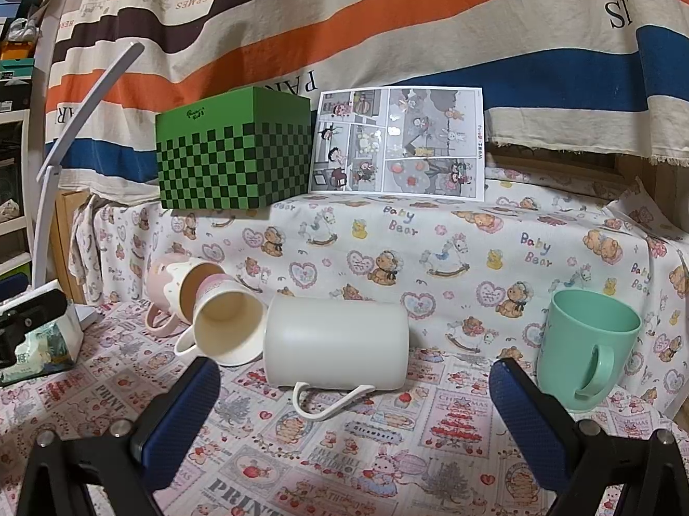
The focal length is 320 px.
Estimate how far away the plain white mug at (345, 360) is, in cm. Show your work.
Physical span ≈ 10.9 cm
Opposite edges: (263, 354), (406, 365)
Span in pixels = √((406 − 263)² + (365 − 354)²) = 143 px
Distance = focal length × physical span ÷ span in pixels = 320 × 10.9 ÷ 143 = 24.4 cm
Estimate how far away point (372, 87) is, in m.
0.392
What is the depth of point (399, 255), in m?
0.306
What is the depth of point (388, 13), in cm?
32.6
